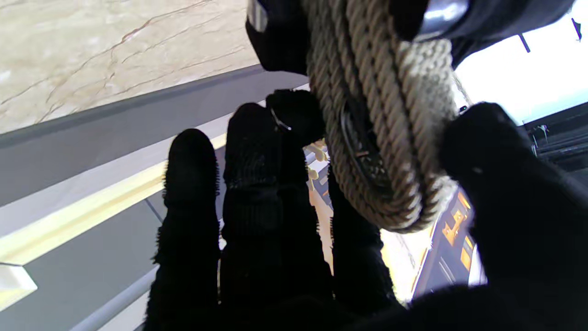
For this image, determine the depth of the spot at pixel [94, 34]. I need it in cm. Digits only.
24.3
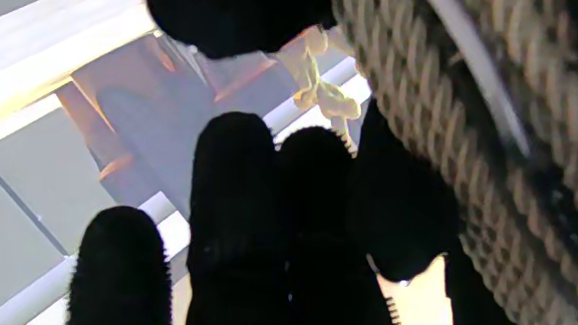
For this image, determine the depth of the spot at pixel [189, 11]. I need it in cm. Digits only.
10.4
